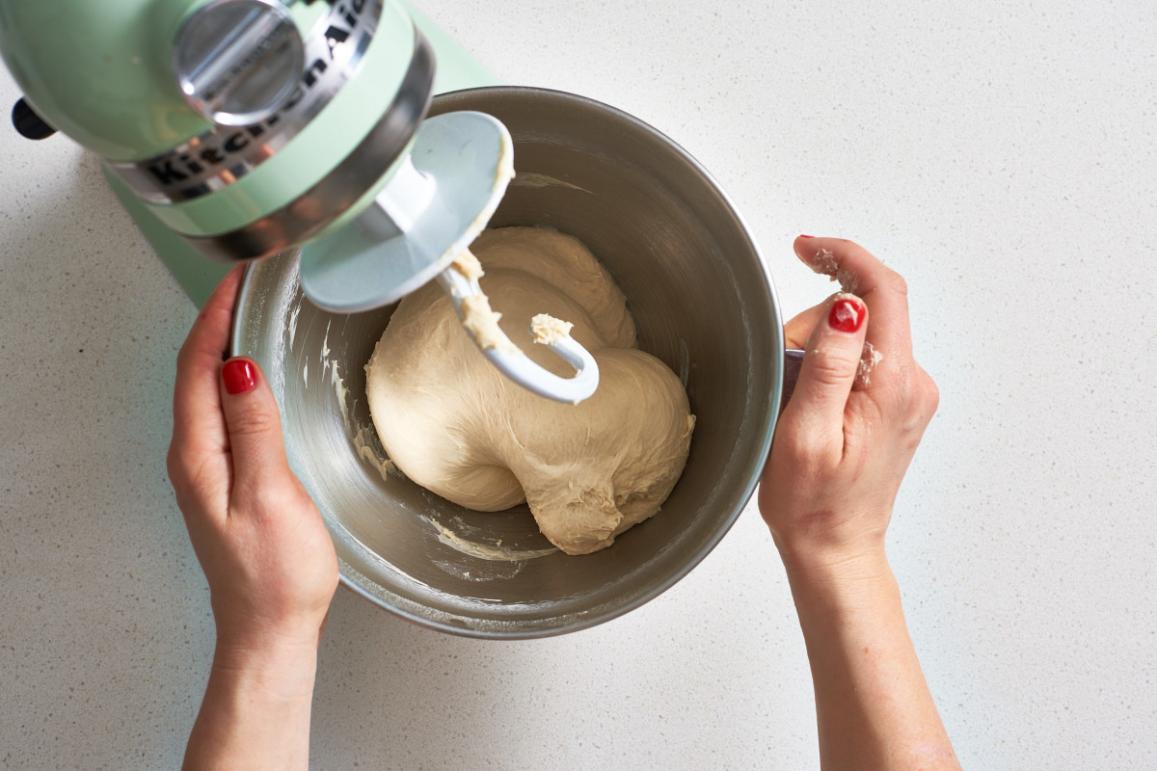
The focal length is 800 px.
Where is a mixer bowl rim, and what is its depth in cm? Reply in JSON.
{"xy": [763, 441], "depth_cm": 30.8}
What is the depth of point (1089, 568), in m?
0.45
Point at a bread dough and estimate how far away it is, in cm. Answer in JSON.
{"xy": [521, 424], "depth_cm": 38.2}
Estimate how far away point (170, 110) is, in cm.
19.4
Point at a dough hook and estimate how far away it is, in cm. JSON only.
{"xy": [436, 242], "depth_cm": 24.2}
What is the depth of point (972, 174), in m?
0.46
